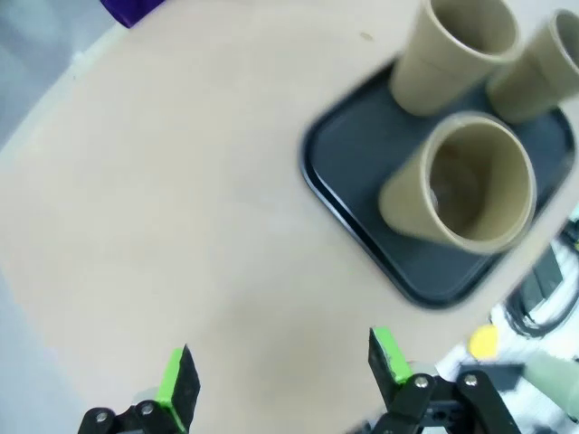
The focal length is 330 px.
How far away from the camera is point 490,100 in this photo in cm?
32.6

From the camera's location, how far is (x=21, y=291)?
0.365 metres

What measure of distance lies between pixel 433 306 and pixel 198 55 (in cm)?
40.0

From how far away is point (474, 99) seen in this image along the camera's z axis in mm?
330

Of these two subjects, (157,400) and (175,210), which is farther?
(175,210)

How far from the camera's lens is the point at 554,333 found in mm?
463

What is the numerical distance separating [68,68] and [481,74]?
174.5 centimetres

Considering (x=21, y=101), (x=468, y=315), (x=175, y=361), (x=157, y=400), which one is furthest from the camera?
(x=21, y=101)

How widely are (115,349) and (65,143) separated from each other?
0.281m

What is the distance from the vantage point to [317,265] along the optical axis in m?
0.344

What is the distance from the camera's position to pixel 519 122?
1.049 feet

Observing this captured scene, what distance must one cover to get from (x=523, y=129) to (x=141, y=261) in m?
0.496

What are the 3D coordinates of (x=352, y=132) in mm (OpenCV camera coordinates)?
(69, -95, 338)

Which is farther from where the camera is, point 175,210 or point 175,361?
point 175,210

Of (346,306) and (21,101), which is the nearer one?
(346,306)

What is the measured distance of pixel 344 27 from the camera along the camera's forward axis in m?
0.342

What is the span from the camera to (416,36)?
0.218 meters

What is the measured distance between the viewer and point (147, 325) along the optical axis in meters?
0.354

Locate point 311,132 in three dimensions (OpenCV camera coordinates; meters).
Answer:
(0.025, -0.095, 0.341)

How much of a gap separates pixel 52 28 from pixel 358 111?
1.928 meters

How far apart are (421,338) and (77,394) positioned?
0.477 m

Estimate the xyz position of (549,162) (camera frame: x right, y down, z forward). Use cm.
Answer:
(34.0, -7.6, 32.3)

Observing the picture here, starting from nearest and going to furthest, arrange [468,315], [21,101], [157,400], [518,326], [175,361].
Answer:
[157,400], [175,361], [468,315], [518,326], [21,101]
